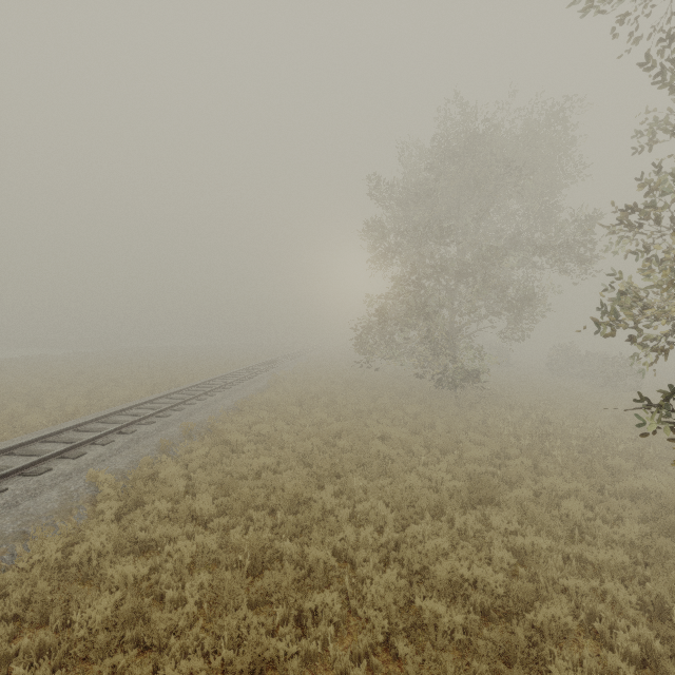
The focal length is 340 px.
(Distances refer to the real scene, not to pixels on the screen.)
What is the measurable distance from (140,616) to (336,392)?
660 inches

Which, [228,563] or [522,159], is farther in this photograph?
[522,159]

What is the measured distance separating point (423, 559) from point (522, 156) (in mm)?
21029

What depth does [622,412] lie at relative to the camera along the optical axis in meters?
17.7

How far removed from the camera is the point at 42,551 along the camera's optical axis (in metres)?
6.00

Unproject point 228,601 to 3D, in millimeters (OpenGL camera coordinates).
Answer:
(-1674, -4052, -5176)

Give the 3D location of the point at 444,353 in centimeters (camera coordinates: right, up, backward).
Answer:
(622, -95, -1962)

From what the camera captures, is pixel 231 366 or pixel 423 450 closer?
pixel 423 450

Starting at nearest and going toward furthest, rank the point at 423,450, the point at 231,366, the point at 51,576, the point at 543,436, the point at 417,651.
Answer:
the point at 417,651 → the point at 51,576 → the point at 423,450 → the point at 543,436 → the point at 231,366

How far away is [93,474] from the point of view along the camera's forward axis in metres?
8.27

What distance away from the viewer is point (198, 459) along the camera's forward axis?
1006cm

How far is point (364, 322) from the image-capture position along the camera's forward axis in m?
23.2

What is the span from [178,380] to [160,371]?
6.71 metres

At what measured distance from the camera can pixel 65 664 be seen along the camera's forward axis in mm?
4234

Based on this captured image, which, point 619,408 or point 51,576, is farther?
point 619,408

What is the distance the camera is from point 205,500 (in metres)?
7.77

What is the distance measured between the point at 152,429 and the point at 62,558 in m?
6.43

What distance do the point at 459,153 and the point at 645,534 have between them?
57.8 ft

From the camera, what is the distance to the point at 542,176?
20.2 metres

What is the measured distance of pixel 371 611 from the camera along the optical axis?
4758 millimetres

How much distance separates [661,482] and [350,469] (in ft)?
29.0

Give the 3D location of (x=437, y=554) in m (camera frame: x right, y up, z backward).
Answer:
(1.82, -3.97, -6.18)

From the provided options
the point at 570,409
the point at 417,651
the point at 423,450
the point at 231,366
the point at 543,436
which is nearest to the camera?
the point at 417,651
